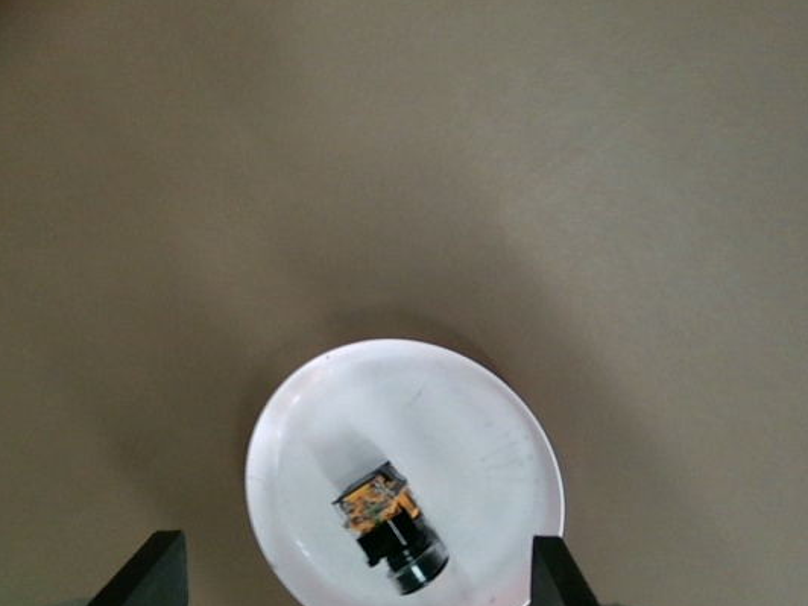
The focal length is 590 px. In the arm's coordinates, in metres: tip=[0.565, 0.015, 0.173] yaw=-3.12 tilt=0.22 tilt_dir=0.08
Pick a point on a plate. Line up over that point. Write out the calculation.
Plate: at (477, 424)
Going straight down, the gripper lands at: (448, 400)
Offset right in the picture: about 0.016 m
Offset up in the picture: about -0.014 m
Picture right, in the arm's axes = (cos(yaw), sin(yaw)) = (cos(-3.12), sin(-3.12)) = (-1.000, -0.022)
Picture up, in the arm's axes = (-sin(yaw), cos(yaw)) = (0.022, -1.000)
Move = offset right * picture right + offset up * picture up = 0.016 * (-1.000, -0.022) + (-0.014) * (0.022, -1.000) = (-0.016, 0.014) m
New position = tip + move = (0.565, 0.015) + (-0.016, 0.014) = (0.549, 0.029) m
Length of the move = sqrt((-0.016)^2 + 0.014^2) = 0.021 m
Lined up before moving (within 0.02 m)? 0.021 >= 0.02, so no
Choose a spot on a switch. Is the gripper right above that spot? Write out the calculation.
Switch: at (389, 524)
Going straight down, the gripper lands at: (448, 400)
Offset right in the picture: about -0.029 m
Offset up in the picture: about -0.065 m
Picture right, in the arm's axes = (cos(yaw), sin(yaw)) = (cos(-3.12), sin(-3.12)) = (-1.000, -0.022)
Picture up, in the arm's axes = (-sin(yaw), cos(yaw)) = (0.022, -1.000)
Move = offset right * picture right + offset up * picture up = -0.029 * (-1.000, -0.022) + (-0.065) * (0.022, -1.000) = (0.028, 0.066) m
New position = tip + move = (0.565, 0.015) + (0.028, 0.066) = (0.593, 0.081) m
Length of the move = sqrt(0.028^2 + 0.066^2) = 0.072 m
Lined up (within 0.02 m)? 0.072 >= 0.02, so no
